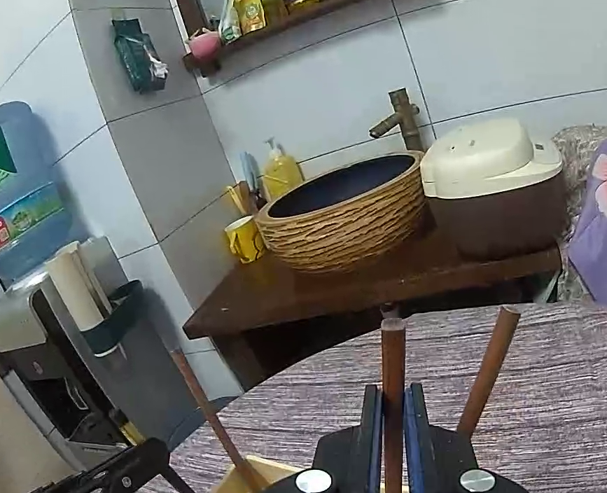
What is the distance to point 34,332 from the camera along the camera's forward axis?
792mm

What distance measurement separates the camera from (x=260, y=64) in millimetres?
1112

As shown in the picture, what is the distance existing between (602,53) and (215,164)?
1079 millimetres

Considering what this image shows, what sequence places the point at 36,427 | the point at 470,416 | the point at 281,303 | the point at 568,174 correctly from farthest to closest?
the point at 36,427 > the point at 281,303 > the point at 568,174 > the point at 470,416

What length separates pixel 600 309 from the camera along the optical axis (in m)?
0.419

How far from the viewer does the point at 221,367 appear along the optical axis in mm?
1059

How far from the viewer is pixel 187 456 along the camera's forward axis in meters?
0.510

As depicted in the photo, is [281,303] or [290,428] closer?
[290,428]

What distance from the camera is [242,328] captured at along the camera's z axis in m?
0.880

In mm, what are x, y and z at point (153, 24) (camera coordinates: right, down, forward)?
(-441, -611, 1035)

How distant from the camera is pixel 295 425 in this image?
1.598ft

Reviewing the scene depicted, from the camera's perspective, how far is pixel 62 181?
961 mm

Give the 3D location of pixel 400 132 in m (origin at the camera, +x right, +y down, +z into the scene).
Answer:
(0.242, -0.299, 1.075)

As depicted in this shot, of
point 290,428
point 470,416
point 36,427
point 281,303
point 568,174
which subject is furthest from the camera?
point 36,427

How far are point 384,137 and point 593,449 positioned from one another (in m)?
0.940

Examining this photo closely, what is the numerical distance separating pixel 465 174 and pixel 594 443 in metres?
0.419

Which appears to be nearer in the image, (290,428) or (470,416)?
(470,416)

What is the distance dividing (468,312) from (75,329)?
0.794 meters

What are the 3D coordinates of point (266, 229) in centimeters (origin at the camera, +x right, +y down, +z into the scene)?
(-7.4, -3.4, 85.5)

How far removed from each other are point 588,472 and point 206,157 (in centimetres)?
113.5

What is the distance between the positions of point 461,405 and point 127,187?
2.676 ft

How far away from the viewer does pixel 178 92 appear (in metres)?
1.105

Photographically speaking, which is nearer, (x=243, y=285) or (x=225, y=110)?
(x=243, y=285)
